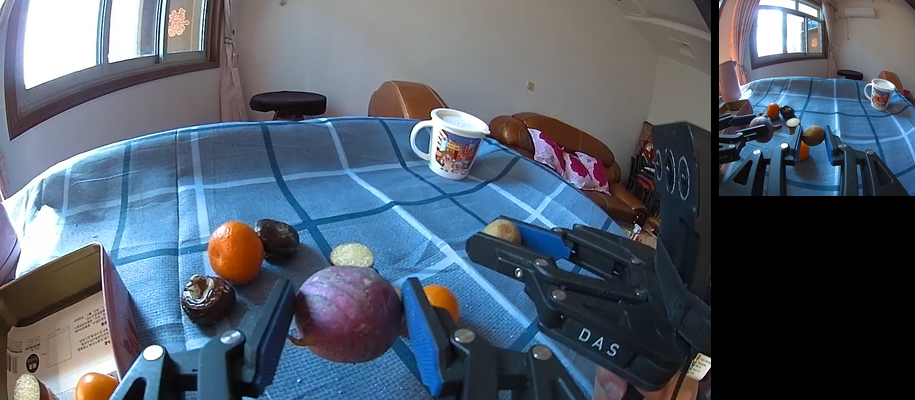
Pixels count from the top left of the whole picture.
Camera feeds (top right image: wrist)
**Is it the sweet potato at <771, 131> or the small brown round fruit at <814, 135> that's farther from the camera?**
The sweet potato.

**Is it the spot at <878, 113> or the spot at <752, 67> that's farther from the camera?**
The spot at <752, 67>.

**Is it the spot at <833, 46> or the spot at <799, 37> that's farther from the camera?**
The spot at <833, 46>.

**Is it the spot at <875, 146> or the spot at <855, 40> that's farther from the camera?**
The spot at <855, 40>.

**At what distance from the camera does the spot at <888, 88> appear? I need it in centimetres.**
Approximately 23.9cm.

